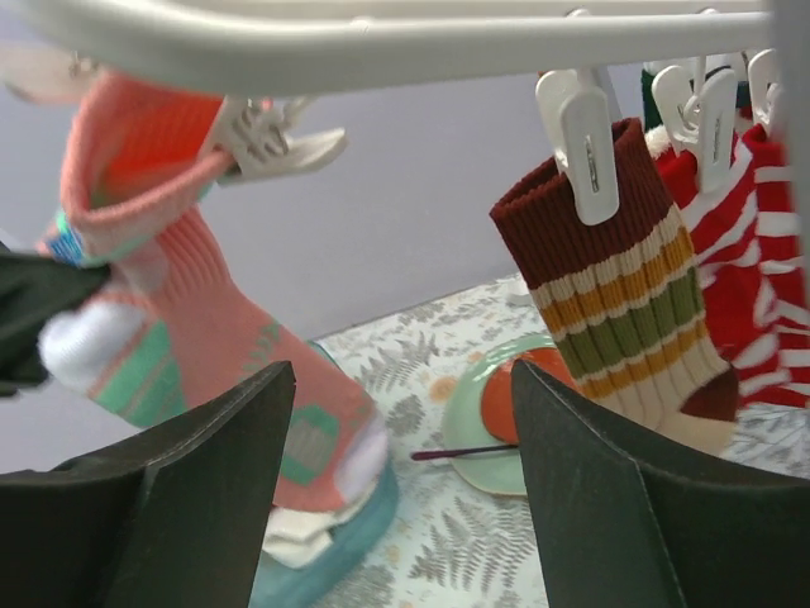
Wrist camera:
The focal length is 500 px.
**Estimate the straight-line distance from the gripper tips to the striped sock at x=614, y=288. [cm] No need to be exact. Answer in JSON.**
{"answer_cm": 10}

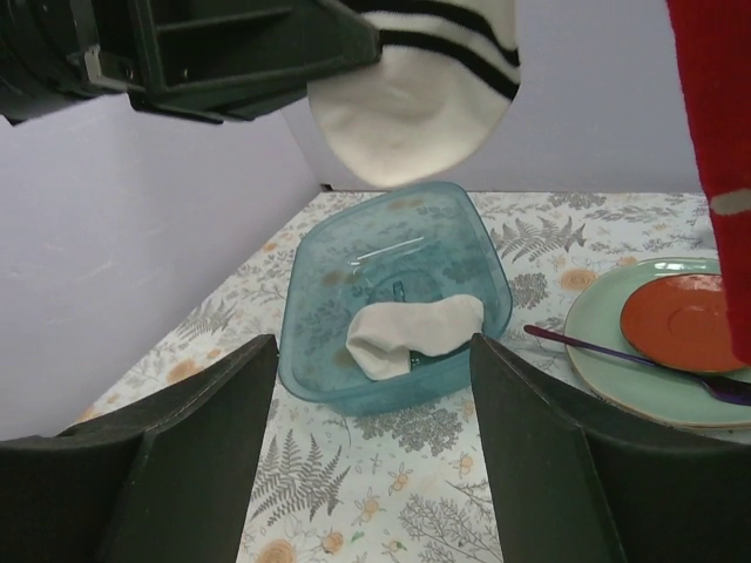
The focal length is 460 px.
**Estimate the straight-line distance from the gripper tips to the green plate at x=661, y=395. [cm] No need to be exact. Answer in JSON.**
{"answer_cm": 34}

